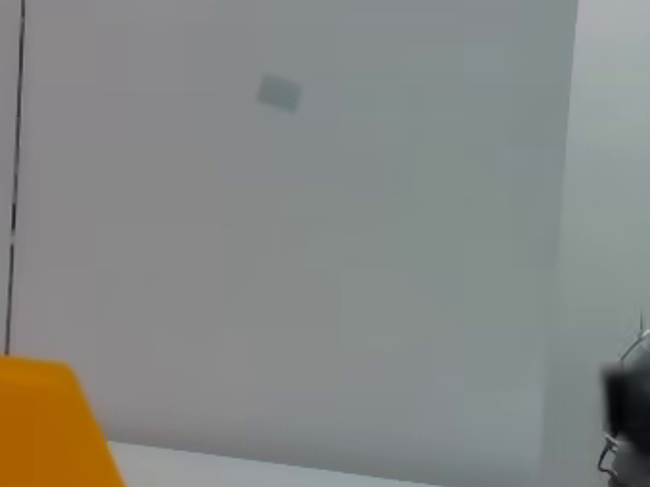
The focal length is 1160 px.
Q1. How far off is the point at <574, 447> from whoever took this picture?
A1. From the look of it, the point at <574, 447> is 98.1 inches from the camera.

Q2. How far from the camera would you say the point at <223, 261> is?
A2. The depth of the point at <223, 261> is 33.2 inches.

Q3. Which of these is closer to the viewer: the point at <33, 474> or the point at <240, 292>?
A3. When the point at <33, 474> and the point at <240, 292> are compared by distance to the camera, the closer is the point at <33, 474>.

Q4. Between the point at <280, 41> and the point at <33, 474>, how far is it?
A4. As the crow flies, the point at <33, 474> to the point at <280, 41> is 16.2 inches.

Q5. What's the distance to the point at <509, 16> from the camera position?
A5. The distance between the lens and the point at <509, 16> is 31.4 inches.

Q6. distance from the point at <574, 447> to the point at <240, 292>?
A6. The point at <240, 292> lies at a distance from the point at <574, 447> of about 70.7 inches.

Q7. Find the depth of the point at <280, 41>.
A7. From where the picture was taken, the point at <280, 41> is about 32.5 inches away.

Q8. The point at <43, 206> is how far from the camera?
A8. In this image, the depth of the point at <43, 206> is roughly 34.1 inches.

